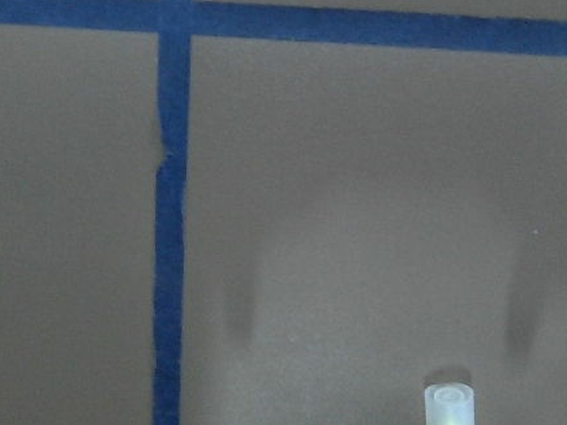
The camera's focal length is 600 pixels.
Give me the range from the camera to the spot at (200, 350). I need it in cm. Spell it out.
Twenty-one centimetres
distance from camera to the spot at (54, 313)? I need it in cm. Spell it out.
Twenty-one centimetres
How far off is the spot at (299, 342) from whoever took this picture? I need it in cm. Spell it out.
Twenty centimetres
